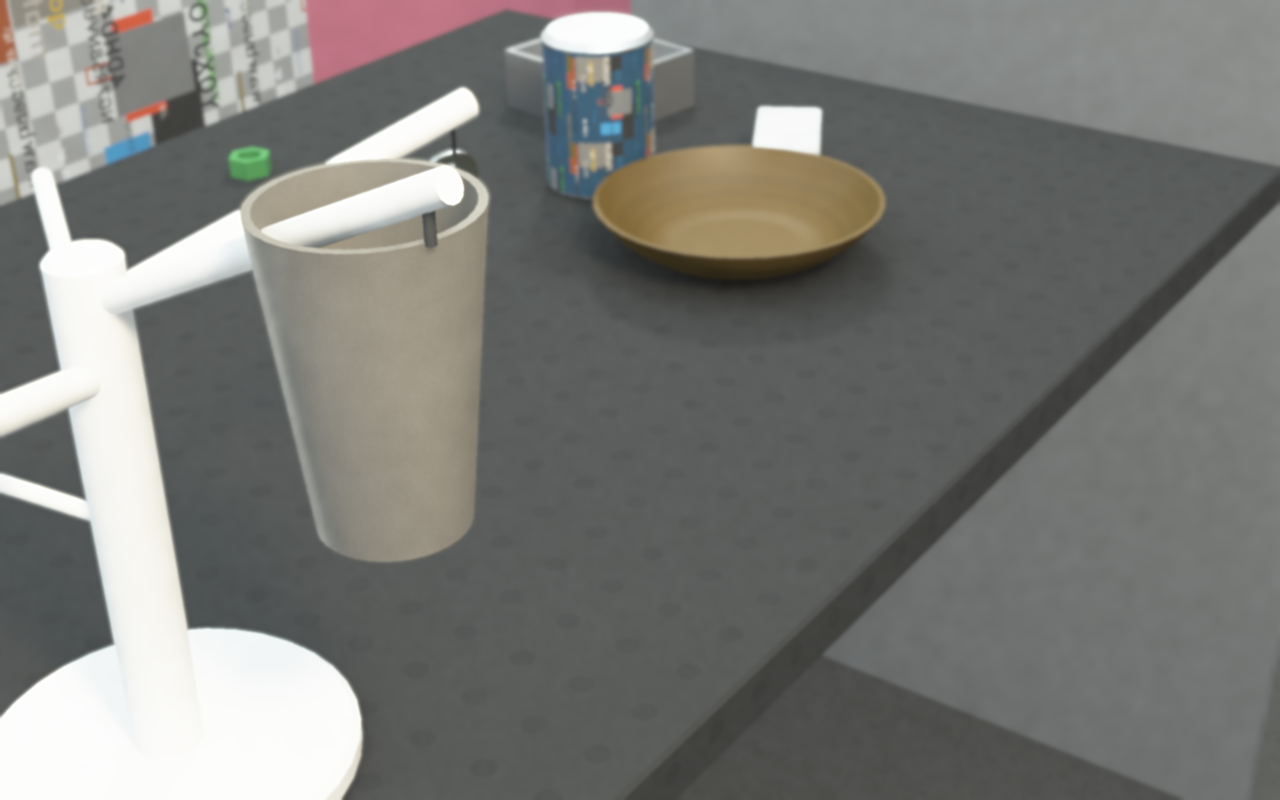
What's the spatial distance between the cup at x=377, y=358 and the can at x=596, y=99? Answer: 66.8 centimeters
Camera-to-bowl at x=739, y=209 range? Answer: 117.6 centimeters
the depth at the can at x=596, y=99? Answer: 116.6 centimeters
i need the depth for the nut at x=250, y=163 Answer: 124.4 centimeters
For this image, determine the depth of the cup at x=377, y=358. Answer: 52.5 centimeters
